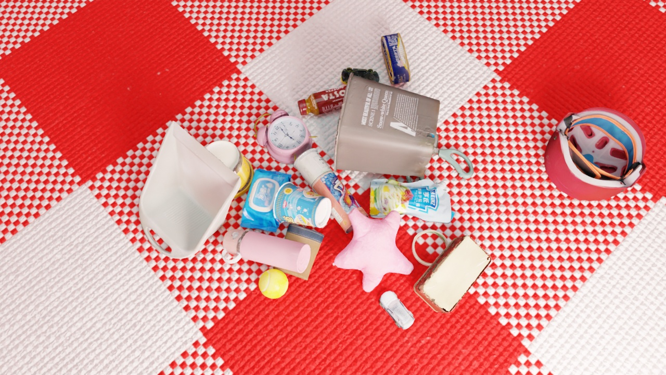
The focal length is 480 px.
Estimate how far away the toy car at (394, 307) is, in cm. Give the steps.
Opposite edges: (382, 293), (410, 326)
Actual size parallel to the image plane ≈ 9.5 cm
Apparent size = sqrt((410 - 382)^2 + (326 - 293)^2) = 43 px
Depth = focal length * actual size / apparent size = 480 * 9.5 / 43 = 106.0 cm
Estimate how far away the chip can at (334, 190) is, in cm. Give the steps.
Opposite edges: (297, 157), (352, 228)
Actual size parallel to the image plane ≈ 21.5 cm
Apparent size = sqrt((352 - 297)^2 + (228 - 157)^2) = 90 px
Depth = focal length * actual size / apparent size = 480 * 21.5 / 90 = 114.7 cm
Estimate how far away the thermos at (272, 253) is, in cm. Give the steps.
Opposite edges: (222, 244), (310, 256)
Actual size parallel to the image plane ≈ 19.9 cm
Apparent size = sqrt((310 - 222)^2 + (256 - 244)^2) = 89 px
Depth = focal length * actual size / apparent size = 480 * 19.9 / 89 = 107.3 cm
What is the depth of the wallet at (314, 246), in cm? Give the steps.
Opposite edges: (307, 228), (291, 275)
Actual size parallel to the image plane ≈ 11.5 cm
Apparent size = sqrt((307 - 291)^2 + (275 - 228)^2) = 50 px
Depth = focal length * actual size / apparent size = 480 * 11.5 / 50 = 110.4 cm
